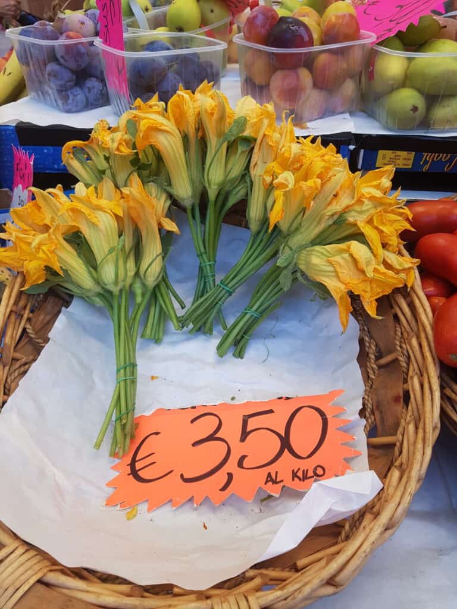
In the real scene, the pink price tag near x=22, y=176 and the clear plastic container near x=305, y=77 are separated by 370 millimetres, point to point.
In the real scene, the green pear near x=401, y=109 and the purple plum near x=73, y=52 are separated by 430 millimetres, point to point.
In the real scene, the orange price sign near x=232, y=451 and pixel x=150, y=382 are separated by 125 millimetres, point to point.
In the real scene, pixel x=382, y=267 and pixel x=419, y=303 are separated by 54 millimetres, point to point.
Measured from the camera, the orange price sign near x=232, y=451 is 711 millimetres away.
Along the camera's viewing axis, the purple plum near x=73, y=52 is 1003 millimetres out.
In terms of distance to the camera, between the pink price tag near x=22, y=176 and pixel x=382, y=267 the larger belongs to the pink price tag near x=22, y=176.
